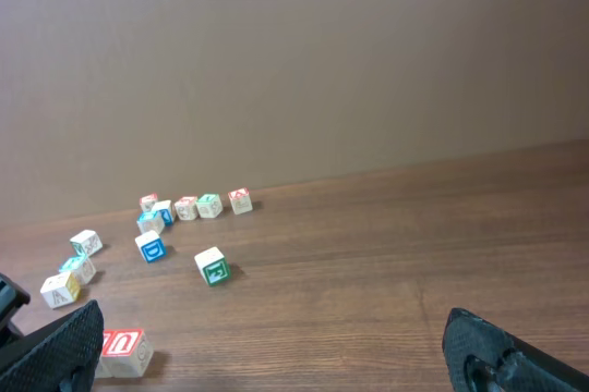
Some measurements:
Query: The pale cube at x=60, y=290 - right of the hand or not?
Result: No.
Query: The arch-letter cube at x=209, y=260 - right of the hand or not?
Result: No.
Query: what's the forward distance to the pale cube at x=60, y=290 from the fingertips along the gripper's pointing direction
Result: Roughly 27.5 centimeters.
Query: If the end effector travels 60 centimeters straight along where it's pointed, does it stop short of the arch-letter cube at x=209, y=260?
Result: No.
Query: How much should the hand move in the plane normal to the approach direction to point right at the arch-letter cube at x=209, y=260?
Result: Left 7.7 centimeters, down 17.2 centimeters.
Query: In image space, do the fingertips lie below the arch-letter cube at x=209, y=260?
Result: Yes.
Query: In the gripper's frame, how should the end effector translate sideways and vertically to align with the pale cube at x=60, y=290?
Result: Left 26.7 centimeters, down 21.9 centimeters.
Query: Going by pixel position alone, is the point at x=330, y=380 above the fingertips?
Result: No.
